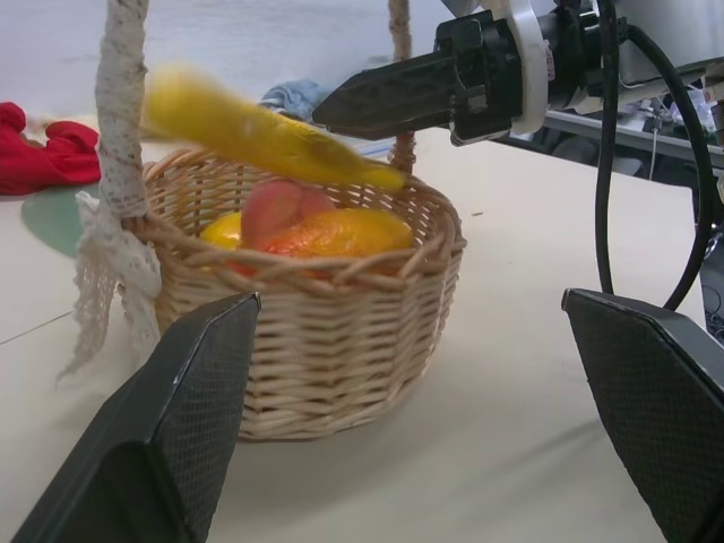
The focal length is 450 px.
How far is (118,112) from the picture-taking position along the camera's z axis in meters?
0.153

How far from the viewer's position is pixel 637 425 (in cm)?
7.5

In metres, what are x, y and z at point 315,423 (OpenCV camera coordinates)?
(-0.020, 0.071, 0.211)

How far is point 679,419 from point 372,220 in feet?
0.609

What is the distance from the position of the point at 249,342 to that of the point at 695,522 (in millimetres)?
81

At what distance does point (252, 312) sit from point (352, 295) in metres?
0.085

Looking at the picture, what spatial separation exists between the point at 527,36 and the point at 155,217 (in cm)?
17.0

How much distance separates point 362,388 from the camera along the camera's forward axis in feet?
0.695

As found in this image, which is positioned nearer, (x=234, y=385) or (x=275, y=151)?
(x=234, y=385)

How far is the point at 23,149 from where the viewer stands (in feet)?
1.610

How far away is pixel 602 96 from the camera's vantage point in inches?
7.86

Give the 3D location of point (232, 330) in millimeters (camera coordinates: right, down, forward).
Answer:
(-24, 11, 84)

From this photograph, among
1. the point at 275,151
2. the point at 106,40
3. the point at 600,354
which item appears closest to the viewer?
the point at 600,354

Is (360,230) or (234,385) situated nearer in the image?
(234,385)

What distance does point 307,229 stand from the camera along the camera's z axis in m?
0.238

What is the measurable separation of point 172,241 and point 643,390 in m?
0.158

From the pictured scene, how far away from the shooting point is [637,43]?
7.35 inches

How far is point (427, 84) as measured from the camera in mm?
197

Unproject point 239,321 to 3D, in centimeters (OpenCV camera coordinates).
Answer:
(-2.4, 1.0, 8.8)

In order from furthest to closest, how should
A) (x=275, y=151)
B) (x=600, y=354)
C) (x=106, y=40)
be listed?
1. (x=275, y=151)
2. (x=106, y=40)
3. (x=600, y=354)

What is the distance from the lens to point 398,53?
23.5cm
